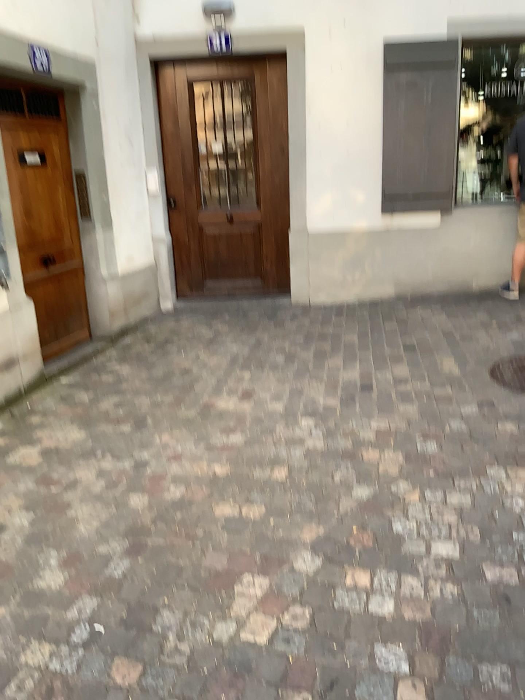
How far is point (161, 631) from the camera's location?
1.82m

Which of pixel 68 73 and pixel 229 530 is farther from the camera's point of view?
pixel 68 73

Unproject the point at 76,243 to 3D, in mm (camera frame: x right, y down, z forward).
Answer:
(-1469, -821, 4594)

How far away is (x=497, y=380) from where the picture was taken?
3342 mm

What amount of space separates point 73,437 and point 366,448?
1542 millimetres

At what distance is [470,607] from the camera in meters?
1.84

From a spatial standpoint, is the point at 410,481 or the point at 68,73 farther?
the point at 68,73

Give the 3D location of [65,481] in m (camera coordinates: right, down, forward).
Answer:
(-0.91, 0.61, 2.70)

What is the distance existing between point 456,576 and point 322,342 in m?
2.48

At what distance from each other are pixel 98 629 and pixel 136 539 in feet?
1.45

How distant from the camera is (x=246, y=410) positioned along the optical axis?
3307mm

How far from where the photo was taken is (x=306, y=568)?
2.05 m

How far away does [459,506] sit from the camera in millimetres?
2322

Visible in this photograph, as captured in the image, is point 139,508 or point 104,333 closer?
point 139,508

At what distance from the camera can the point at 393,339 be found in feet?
13.8

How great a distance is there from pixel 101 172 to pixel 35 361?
164cm

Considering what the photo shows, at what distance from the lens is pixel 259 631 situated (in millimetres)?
1801

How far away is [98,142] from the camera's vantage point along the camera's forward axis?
452 centimetres

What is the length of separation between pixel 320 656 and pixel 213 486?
1.00 meters

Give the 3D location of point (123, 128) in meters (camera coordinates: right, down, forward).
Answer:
(-1.19, -1.87, 4.97)

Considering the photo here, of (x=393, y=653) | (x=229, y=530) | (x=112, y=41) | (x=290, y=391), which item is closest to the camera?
(x=393, y=653)

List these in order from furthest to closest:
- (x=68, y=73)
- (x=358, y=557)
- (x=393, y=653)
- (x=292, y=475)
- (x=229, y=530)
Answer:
(x=68, y=73), (x=292, y=475), (x=229, y=530), (x=358, y=557), (x=393, y=653)

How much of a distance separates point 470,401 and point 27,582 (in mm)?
2284
